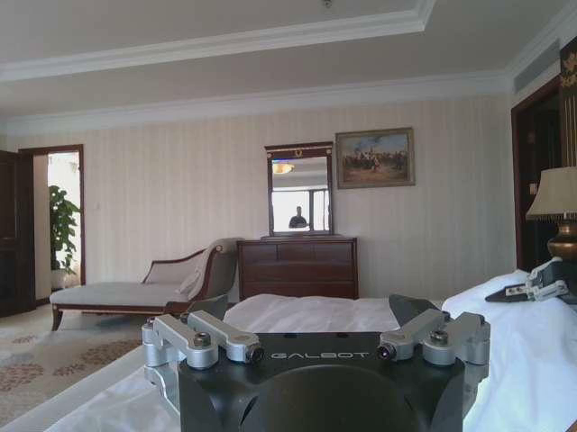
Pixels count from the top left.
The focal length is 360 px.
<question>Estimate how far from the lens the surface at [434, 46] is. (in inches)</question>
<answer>118.1 inches</answer>
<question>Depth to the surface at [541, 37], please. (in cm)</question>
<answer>284.7 centimetres</answer>
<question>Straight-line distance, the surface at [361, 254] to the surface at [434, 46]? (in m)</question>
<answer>2.036 metres</answer>
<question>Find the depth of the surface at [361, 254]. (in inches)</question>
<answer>147.2 inches</answer>
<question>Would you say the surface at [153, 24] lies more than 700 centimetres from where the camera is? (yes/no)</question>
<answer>no</answer>
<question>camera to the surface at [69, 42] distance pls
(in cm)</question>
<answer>296.5 centimetres</answer>
